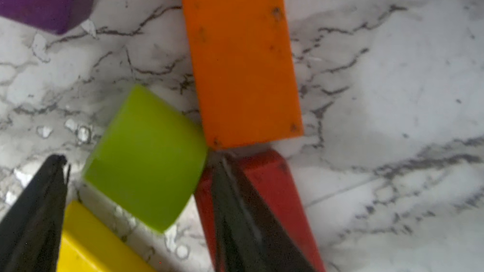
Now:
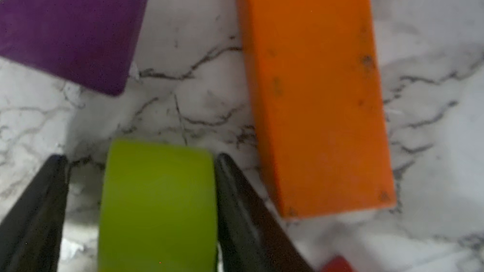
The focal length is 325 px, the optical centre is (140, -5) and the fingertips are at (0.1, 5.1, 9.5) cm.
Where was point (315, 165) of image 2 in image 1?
[236, 101]
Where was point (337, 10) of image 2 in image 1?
out of view
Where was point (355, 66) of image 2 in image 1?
[266, 17]
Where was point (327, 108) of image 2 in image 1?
[245, 51]
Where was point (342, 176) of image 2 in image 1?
[259, 112]
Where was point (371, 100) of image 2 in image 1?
[280, 45]
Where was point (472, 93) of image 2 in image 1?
[381, 40]
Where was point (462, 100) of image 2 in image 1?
[373, 47]
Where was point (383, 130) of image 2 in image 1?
[292, 71]
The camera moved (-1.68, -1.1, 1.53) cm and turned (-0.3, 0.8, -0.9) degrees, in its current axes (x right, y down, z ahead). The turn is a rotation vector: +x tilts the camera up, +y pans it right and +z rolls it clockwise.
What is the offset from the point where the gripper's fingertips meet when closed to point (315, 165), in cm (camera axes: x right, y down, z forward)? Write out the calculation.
In image 1: (236, 101)
Lens distortion: small
With the camera's turn undone = (236, 101) rotated by (0.3, -0.8, 0.9) degrees = (229, 100)
Shift in x = 229 − 315 = -86 px
Pixels from centre = 229 − 140 = 89 px
Depth = (focal length × move right − pixels from centre × move ahead) / shift = (325 × (-1.68) − 89 × 1.53) / (-86) = (-546 − 136.17) / (-86) = -682.17 / (-86) = 7.9 cm
Right of the camera ≈ 4.3 cm
Down from the camera ≈ 3.9 cm
Offset = (right, down, depth) − fingertips = (4.3, 3.9, 7.9) − (0.1, 5.1, 9.5) = (4.2, -1.2, -1.6) cm
Is that point where the fingertips would close? maybe
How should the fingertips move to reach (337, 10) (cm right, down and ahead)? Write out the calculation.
In image 1: out of view, so can't triangulate
Depth ≈ 7.8 cm
Right of the camera = (x − centre x) × depth / focal length = (337 − 140) × 7.8 / 325 = 4.7 cm
Down from the camera = (y − centre y) × depth / focal length = (10 − (-5)) × 7.8 / 325 = 0.4 cm
Offset = (right, down, depth) − fingertips = (4.7, 0.4, 7.8) − (0.1, 5.1, 9.5) = (4.6, -4.7, -1.7) cm
Is that point where the fingertips would close? no
